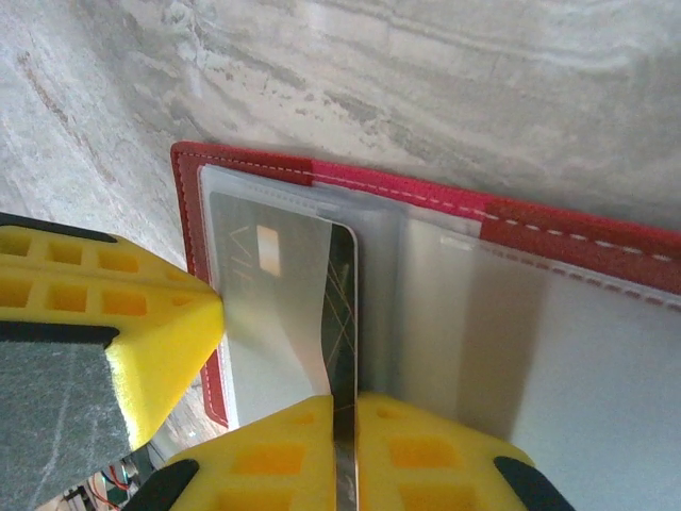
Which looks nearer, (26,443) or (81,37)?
(26,443)

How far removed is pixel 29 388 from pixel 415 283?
3.12 inches

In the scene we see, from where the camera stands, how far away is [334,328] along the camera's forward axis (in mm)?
90

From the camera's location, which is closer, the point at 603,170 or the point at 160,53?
the point at 603,170

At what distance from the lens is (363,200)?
8.2 centimetres

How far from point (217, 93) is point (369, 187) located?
0.189 ft

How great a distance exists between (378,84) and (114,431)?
9.7 centimetres

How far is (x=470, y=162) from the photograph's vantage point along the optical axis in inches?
2.66

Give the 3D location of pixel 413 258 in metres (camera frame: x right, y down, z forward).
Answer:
(0.013, 0.000, 0.077)

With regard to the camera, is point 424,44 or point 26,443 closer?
point 424,44

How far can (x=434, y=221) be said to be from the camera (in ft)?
0.24

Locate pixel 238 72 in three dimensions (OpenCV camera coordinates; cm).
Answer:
(-2.5, -4.5, 10.2)

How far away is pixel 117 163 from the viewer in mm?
178

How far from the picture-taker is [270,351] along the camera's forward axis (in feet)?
0.37

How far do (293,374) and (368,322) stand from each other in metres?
0.03

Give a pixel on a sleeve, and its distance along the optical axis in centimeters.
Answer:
(278, 289), 10.3 centimeters

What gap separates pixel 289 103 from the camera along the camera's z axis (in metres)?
0.09

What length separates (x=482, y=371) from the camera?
73mm
